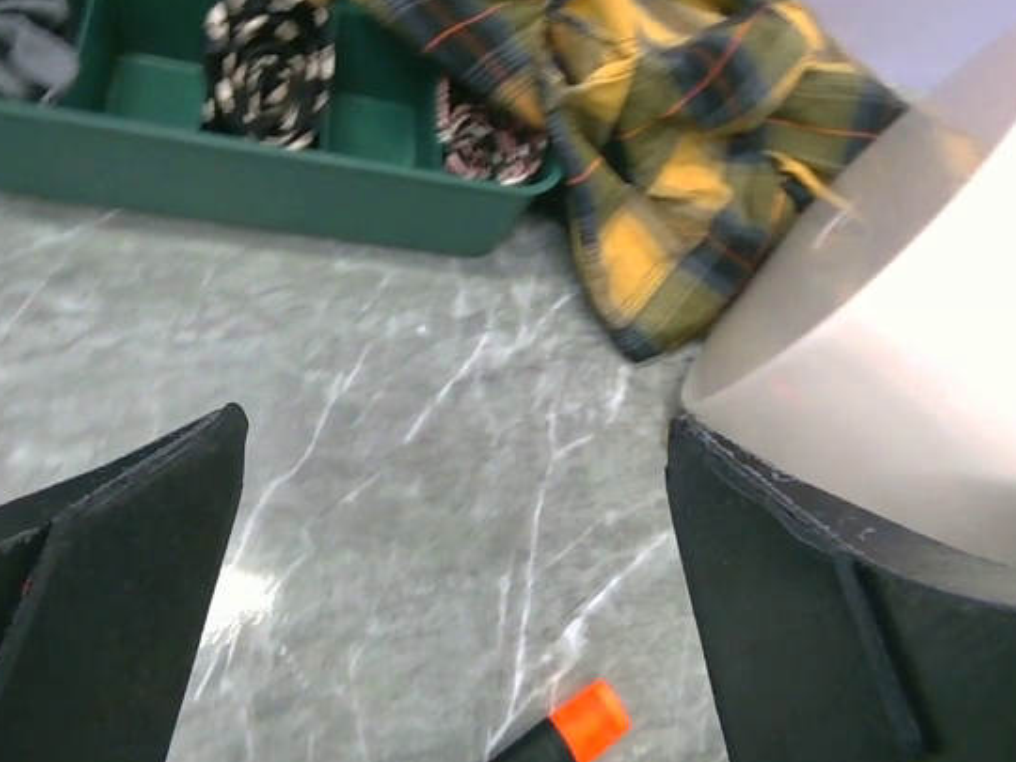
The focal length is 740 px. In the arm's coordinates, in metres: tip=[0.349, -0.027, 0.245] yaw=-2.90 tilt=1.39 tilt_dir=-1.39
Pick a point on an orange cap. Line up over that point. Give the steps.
Orange cap: at (591, 719)
Spot straight below the gripper: (323, 605)
Gap right in the image ≈ 0.128 m
Gap up in the image ≈ -0.045 m
Image right, in the arm's axes = (cos(yaw), sin(yaw)) = (cos(-2.90), sin(-2.90)) = (-0.971, -0.239)
Image up, in the arm's axes = (-sin(yaw), cos(yaw)) = (0.239, -0.971)
Move = gap right * image right + gap up * image up = 0.128 * (-0.971, -0.239) + (-0.045) * (0.239, -0.971) = (-0.135, 0.013) m
Target = tip + move = (0.349, -0.027) + (-0.135, 0.013) = (0.214, -0.014) m
Distance to move = sqrt((-0.135)^2 + 0.013^2) = 0.136 m
Already lined up (within 0.02 m)? 0.136 >= 0.02, so no
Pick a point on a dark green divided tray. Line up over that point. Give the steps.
Dark green divided tray: at (123, 142)
Spot straight below the gripper: (323, 605)
Gap right in the image ≈ -0.120 m
Gap up in the image ≈ 0.181 m
Image right, in the arm's axes = (cos(yaw), sin(yaw)) = (cos(-2.90), sin(-2.90)) = (-0.971, -0.239)
Image up, in the arm's axes = (-sin(yaw), cos(yaw)) = (0.239, -0.971)
Move = gap right * image right + gap up * image up = -0.120 * (-0.971, -0.239) + 0.181 * (0.239, -0.971) = (0.160, -0.147) m
Target = tip + move = (0.349, -0.027) + (0.160, -0.147) = (0.509, -0.174) m
Distance to move = sqrt(0.160^2 + (-0.147)^2) = 0.217 m
Already lined up (within 0.02 m)? 0.217 >= 0.02, so no
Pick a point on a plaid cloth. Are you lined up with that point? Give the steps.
Plaid cloth: at (693, 95)
Spot straight below the gripper: (323, 605)
Gap right in the image ≈ 0.160 m
Gap up in the image ≈ 0.264 m
Image right, in the arm's axes = (cos(yaw), sin(yaw)) = (cos(-2.90), sin(-2.90)) = (-0.971, -0.239)
Image up, in the arm's axes = (-sin(yaw), cos(yaw)) = (0.239, -0.971)
Move = gap right * image right + gap up * image up = 0.160 * (-0.971, -0.239) + 0.264 * (0.239, -0.971) = (-0.092, -0.295) m
Target = tip + move = (0.349, -0.027) + (-0.092, -0.295) = (0.257, -0.322) m
Distance to move = sqrt((-0.092)^2 + (-0.295)^2) = 0.309 m
Lined up (within 0.02 m)? 0.309 >= 0.02, so no
